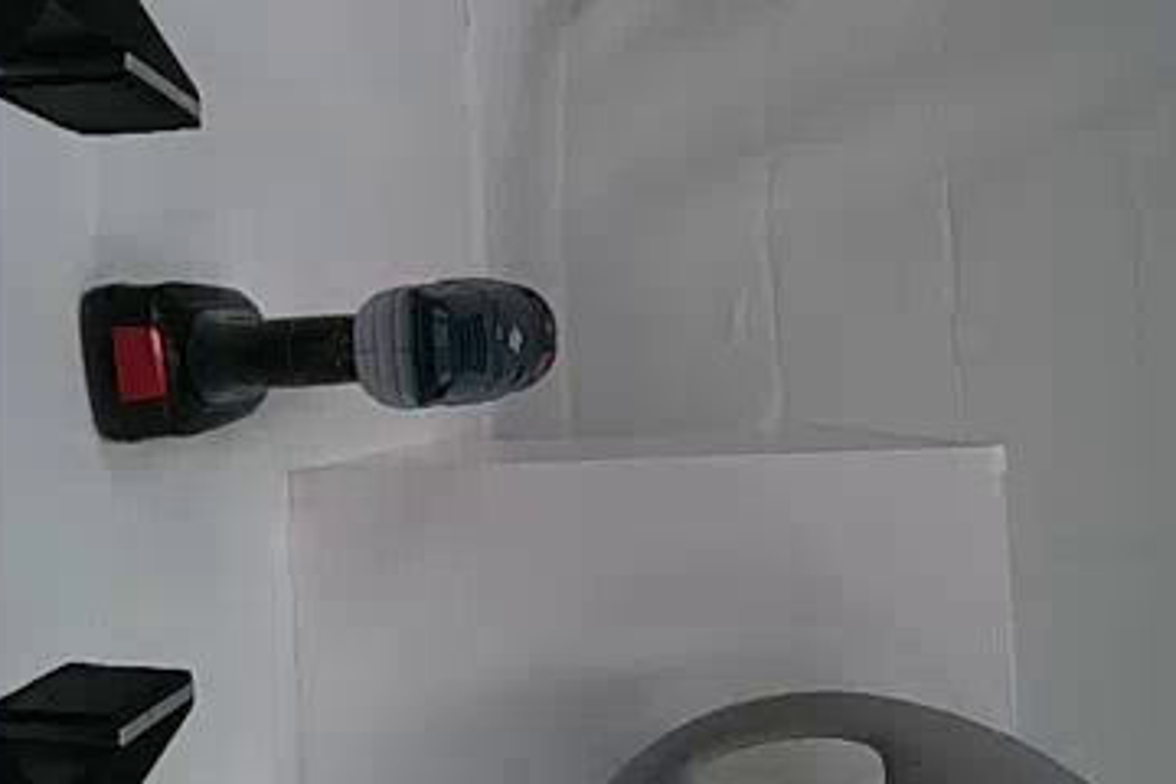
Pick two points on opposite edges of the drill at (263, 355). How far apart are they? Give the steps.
Actual span ≈ 18.7 cm
Opposite edges: (87, 364), (557, 341)
Span in pixels = sqrt((557 - 87)^2 + (364 - 341)^2) = 471 px
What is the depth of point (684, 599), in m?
0.39
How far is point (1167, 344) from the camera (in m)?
0.90
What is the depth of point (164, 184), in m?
0.33
